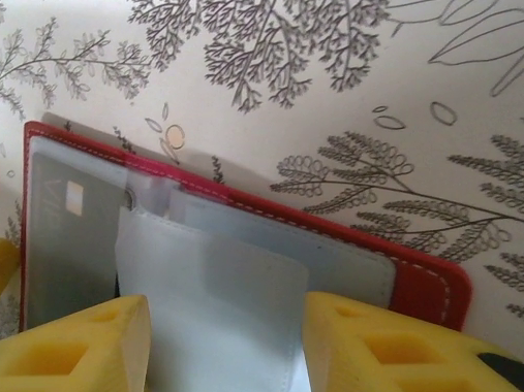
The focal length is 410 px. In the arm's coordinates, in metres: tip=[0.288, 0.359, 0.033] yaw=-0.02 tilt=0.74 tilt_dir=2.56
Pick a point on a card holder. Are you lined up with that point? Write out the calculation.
Card holder: pixel (425, 283)
Spot straight below the gripper: (258, 292)
Gap right in the image ≈ 0.039 m
Gap up in the image ≈ 0.010 m
Image right, in the arm's axes = (cos(yaw), sin(yaw)) = (cos(-0.02), sin(-0.02)) = (1.000, -0.020)
Image up, in the arm's axes = (-sin(yaw), cos(yaw)) = (0.020, 1.000)
Move = gap right × image right + gap up × image up = 0.039 × (1.000, -0.020) + 0.010 × (0.020, 1.000) = (0.039, 0.009) m
New position = tip + move = (0.288, 0.359) + (0.039, 0.009) = (0.327, 0.368) m
Length of the move = √(0.039² + 0.009²) = 0.040 m
Lined up (within 0.02 m)? 0.040 ≥ 0.02, so no
